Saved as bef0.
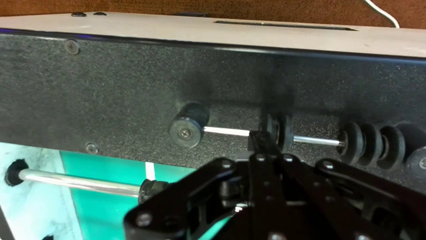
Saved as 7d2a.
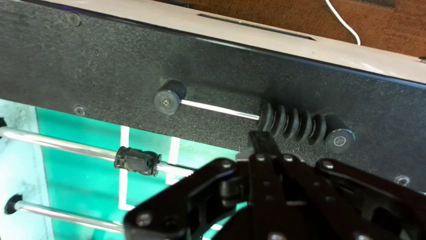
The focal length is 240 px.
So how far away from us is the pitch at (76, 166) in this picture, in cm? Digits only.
46.5
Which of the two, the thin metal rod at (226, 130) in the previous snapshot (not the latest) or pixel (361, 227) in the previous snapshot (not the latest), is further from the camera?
thin metal rod at (226, 130) in the previous snapshot (not the latest)
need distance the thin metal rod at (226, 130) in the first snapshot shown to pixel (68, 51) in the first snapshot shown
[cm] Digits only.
14.5
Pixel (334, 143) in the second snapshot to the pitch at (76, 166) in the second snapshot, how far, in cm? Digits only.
44.8
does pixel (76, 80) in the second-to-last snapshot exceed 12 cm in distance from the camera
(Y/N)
Y.
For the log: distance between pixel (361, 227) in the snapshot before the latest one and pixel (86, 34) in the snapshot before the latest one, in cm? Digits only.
21.7
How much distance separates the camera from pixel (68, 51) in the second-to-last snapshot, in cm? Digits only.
20.1
